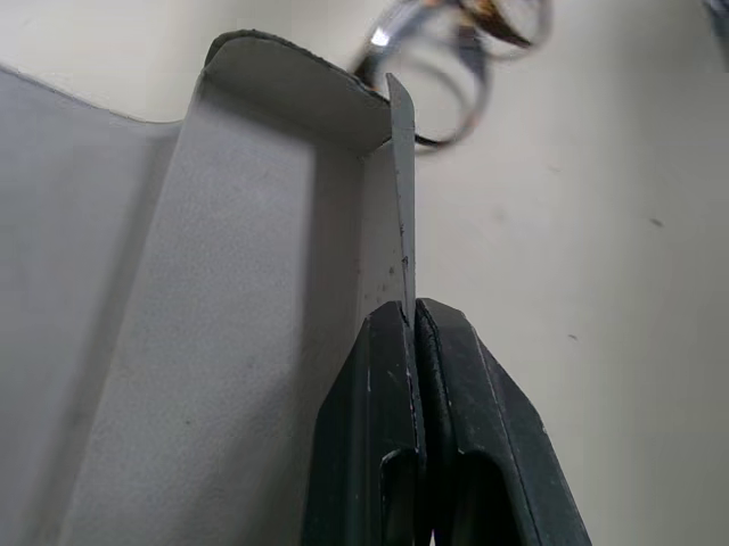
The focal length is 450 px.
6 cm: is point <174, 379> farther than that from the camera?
yes
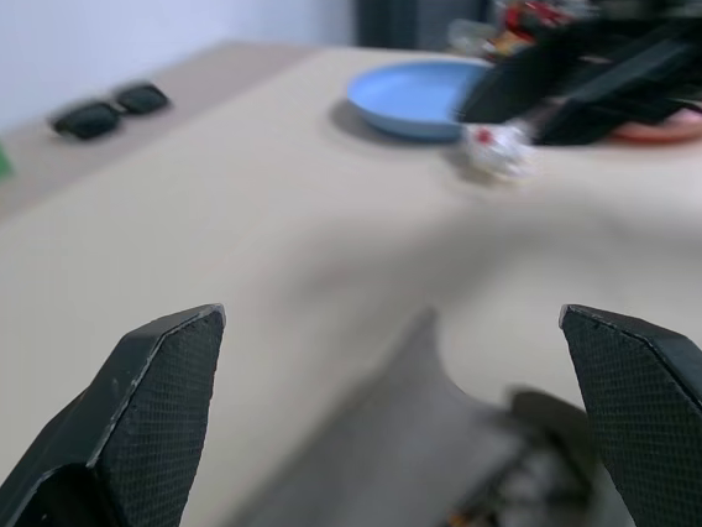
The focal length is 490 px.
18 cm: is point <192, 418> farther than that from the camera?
no
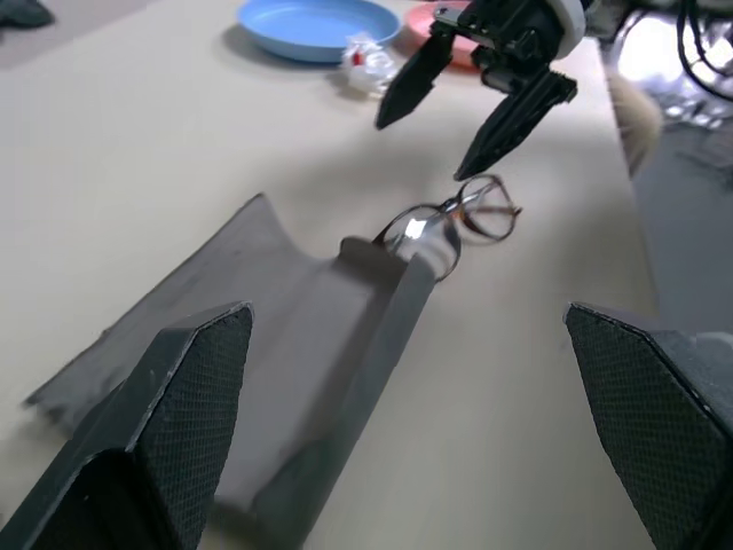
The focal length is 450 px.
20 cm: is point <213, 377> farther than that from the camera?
no
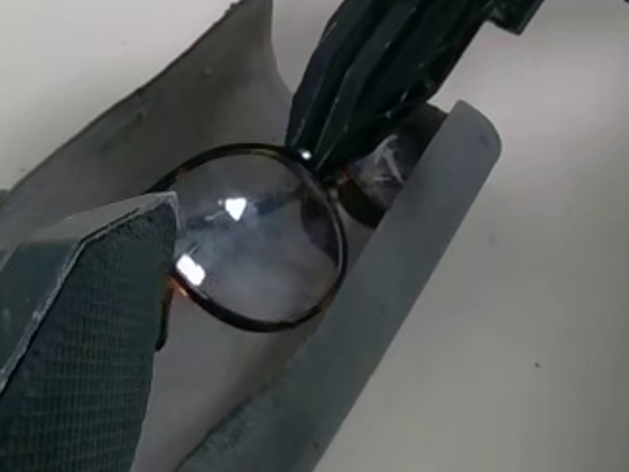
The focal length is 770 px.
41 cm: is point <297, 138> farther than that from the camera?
no
